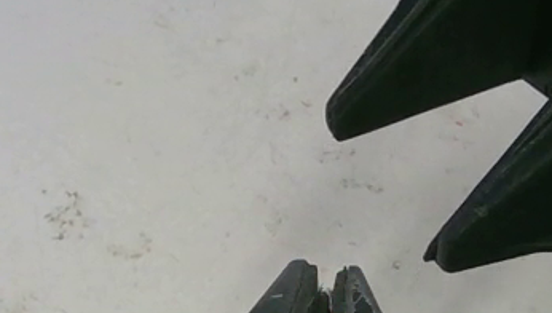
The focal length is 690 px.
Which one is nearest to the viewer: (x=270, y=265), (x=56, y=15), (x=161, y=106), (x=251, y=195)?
(x=270, y=265)

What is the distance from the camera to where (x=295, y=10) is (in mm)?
609

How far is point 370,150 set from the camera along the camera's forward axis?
0.494m

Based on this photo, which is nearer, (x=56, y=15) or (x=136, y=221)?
(x=136, y=221)

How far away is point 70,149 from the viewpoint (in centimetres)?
47.8

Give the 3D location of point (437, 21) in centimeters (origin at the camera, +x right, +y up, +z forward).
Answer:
(5.0, 4.1, 21.0)

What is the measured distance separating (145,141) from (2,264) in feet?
0.410

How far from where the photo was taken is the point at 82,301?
1.298 feet

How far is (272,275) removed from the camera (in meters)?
0.414

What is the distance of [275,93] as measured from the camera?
0.530 m

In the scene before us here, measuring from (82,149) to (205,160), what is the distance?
3.20 inches

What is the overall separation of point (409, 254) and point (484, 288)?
0.051m

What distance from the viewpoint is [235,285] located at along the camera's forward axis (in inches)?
16.04

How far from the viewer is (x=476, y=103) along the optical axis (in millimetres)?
537

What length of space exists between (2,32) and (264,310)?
0.505 metres

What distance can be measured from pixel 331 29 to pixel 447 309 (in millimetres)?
280

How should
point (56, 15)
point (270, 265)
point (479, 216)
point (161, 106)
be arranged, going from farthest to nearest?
point (56, 15)
point (161, 106)
point (270, 265)
point (479, 216)

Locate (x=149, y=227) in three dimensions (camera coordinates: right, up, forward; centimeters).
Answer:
(-7.7, -4.4, 43.5)

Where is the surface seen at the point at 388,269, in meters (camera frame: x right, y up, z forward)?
(0.071, -0.070, 0.421)

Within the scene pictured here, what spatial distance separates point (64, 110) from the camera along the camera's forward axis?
1.647ft

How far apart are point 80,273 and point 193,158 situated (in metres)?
0.112

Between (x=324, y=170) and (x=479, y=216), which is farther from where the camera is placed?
(x=324, y=170)
